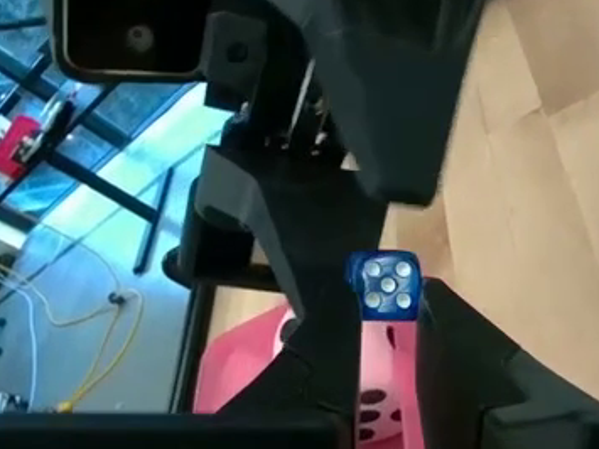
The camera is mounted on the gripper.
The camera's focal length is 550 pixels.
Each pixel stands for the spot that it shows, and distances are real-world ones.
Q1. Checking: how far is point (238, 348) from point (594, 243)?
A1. 25.7 centimeters

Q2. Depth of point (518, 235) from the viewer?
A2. 35.9 centimeters

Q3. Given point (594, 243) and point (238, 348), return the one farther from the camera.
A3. point (238, 348)

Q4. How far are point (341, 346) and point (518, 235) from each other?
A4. 31.6 centimeters

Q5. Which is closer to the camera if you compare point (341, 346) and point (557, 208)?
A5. point (341, 346)

